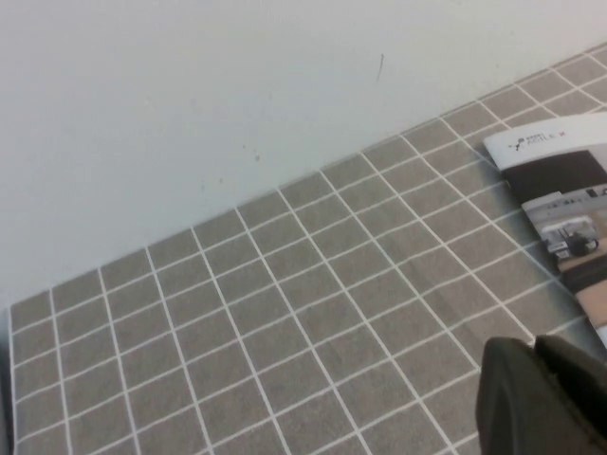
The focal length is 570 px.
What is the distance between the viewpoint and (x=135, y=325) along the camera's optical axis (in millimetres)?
523

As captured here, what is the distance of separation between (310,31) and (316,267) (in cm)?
21.5

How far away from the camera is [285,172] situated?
61.8 centimetres

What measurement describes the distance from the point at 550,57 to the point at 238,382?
52.4 cm

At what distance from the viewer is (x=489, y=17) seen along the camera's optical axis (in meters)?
0.599

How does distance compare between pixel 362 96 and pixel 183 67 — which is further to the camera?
pixel 362 96

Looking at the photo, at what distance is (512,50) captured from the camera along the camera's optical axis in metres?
0.646

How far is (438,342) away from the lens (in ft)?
1.477

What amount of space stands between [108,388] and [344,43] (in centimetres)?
37.4

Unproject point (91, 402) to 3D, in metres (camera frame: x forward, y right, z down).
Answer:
(0.471, -0.169, 0.132)

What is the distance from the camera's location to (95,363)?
1.638 ft

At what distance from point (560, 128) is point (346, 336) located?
30.5 cm

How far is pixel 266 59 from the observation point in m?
0.523

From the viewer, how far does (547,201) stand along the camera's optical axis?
503mm

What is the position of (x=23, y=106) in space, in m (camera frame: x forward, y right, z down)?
(0.460, -0.219, -0.106)

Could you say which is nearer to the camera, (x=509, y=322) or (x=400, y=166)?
(x=509, y=322)

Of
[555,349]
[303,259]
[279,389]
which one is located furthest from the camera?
[303,259]

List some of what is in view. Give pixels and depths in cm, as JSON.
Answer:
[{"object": "book", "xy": [560, 203], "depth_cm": 49.8}]
